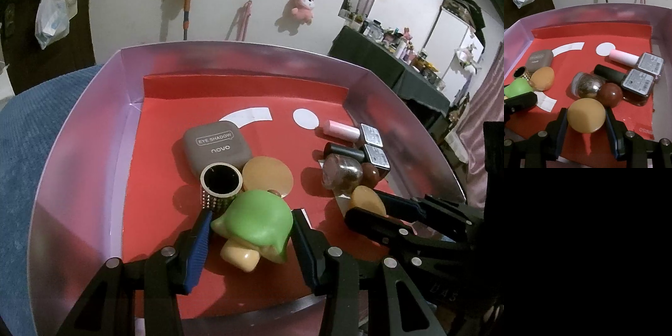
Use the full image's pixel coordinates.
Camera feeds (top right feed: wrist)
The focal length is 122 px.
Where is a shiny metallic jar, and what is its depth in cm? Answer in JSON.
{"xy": [588, 87], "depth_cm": 12.9}
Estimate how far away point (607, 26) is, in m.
0.20
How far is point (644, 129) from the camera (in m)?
0.11
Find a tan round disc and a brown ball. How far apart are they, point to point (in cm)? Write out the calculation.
Tan round disc: pixel (586, 115), depth ≈ 11.1 cm
Brown ball: pixel (610, 94), depth ≈ 11.8 cm
Offset across the image ≈ 3.0 cm
Depth offset = 11.8 − 11.1 = 0.7 cm
Straight-line distance = √(offset across the image² + depth offset²) = √(3.0² + 0.7²) = 3.1 cm
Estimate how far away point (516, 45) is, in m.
0.24
